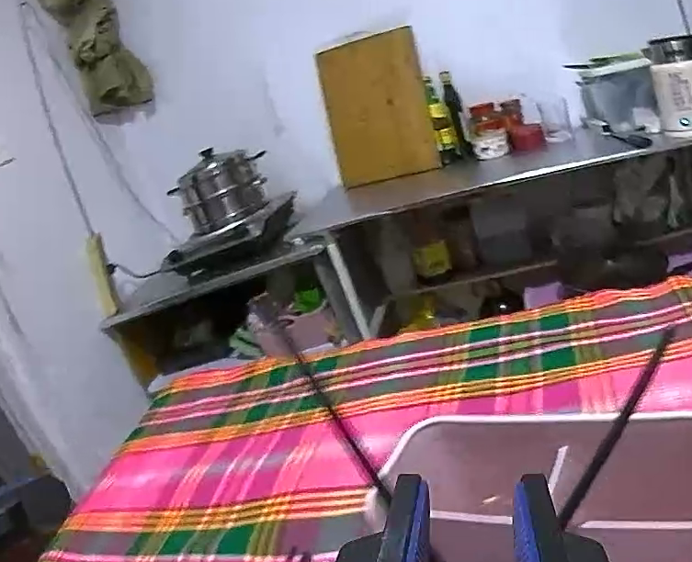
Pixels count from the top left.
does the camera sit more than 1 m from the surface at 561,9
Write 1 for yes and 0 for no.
1
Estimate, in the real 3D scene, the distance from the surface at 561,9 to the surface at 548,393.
1.37 m
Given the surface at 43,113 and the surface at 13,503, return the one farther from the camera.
The surface at 43,113
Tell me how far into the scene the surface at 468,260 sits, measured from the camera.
1.64 m
